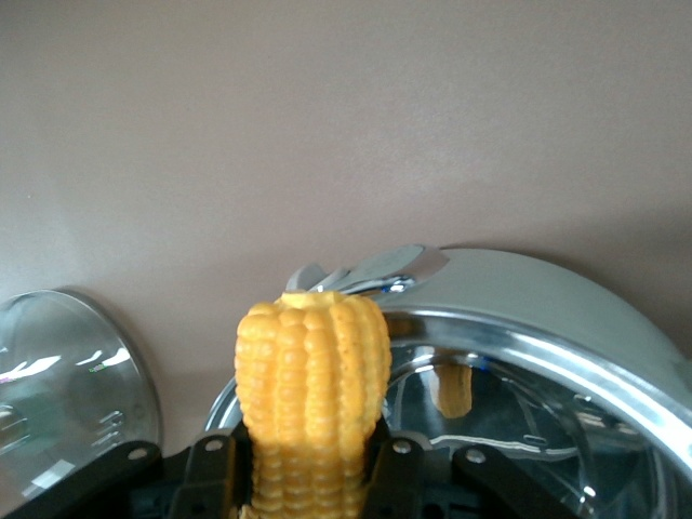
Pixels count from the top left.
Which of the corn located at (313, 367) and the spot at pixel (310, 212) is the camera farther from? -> The spot at pixel (310, 212).
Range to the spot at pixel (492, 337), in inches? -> About 5.7 in.
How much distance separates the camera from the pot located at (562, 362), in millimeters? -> About 138 mm.
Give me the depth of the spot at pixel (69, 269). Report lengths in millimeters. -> About 419 mm.
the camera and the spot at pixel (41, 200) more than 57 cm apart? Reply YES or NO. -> NO.
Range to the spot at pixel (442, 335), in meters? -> About 0.150 m.
